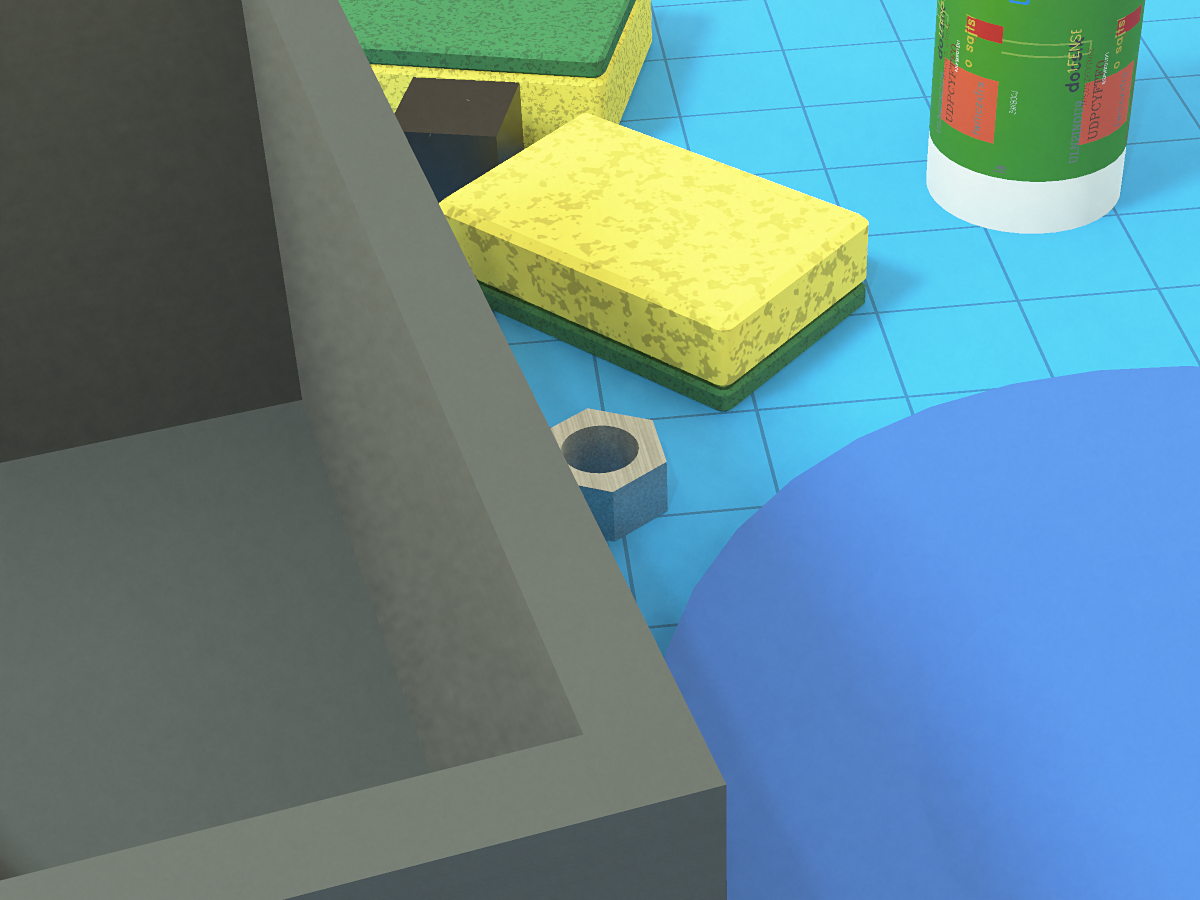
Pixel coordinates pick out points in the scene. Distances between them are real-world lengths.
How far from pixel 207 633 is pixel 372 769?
53 mm

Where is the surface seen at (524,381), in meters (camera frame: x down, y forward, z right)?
(-0.009, 0.288, -0.010)

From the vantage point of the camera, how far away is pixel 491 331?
29.8 centimetres

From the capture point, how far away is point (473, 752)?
12.91 inches

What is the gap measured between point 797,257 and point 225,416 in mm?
134

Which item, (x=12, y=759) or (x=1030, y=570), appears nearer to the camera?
(x=12, y=759)

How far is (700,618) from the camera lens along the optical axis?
1.326 feet

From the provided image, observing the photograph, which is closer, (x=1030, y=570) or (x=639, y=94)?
(x=1030, y=570)

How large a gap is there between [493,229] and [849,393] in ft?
0.30

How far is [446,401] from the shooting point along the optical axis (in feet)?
0.94

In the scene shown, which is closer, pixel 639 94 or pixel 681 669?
pixel 681 669

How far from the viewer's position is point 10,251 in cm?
44.2

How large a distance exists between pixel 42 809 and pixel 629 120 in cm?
27.7

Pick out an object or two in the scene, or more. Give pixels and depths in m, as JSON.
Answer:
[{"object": "nut", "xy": [616, 468], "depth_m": 0.462}]

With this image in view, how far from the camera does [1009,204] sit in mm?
532

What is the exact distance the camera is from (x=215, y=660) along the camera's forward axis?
1.372 ft

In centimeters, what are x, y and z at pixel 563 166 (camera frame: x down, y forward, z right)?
(-6.9, 52.1, -0.9)

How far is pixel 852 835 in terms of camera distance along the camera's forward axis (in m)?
0.37
